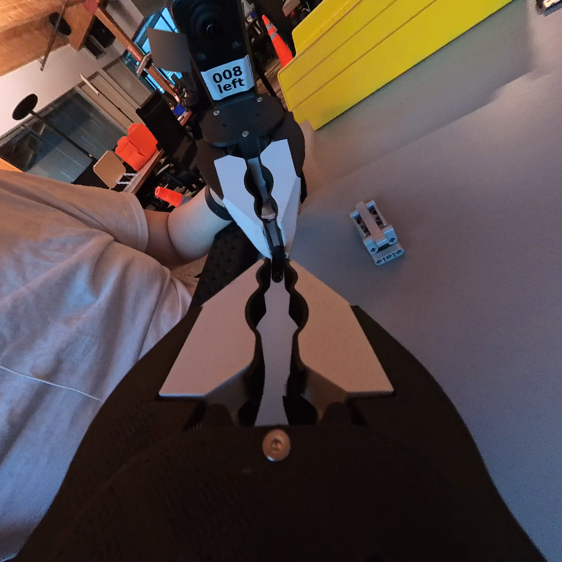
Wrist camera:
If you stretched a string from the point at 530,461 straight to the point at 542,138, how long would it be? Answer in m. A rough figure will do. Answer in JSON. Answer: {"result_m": 0.21}
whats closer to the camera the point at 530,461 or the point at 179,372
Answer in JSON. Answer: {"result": "point at 179,372"}
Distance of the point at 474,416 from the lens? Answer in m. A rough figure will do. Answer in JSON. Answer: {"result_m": 0.12}
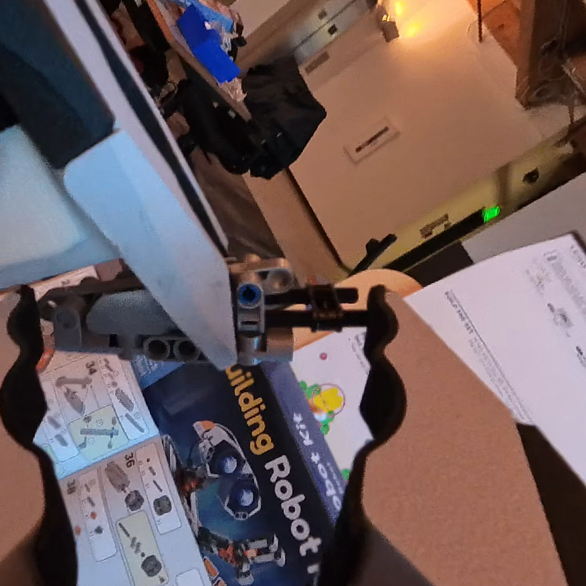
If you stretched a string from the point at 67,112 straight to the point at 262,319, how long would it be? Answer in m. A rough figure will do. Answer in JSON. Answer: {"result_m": 0.07}
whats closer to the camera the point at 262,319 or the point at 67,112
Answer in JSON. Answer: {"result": "point at 67,112"}
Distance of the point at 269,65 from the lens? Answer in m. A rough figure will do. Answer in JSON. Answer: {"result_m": 3.39}
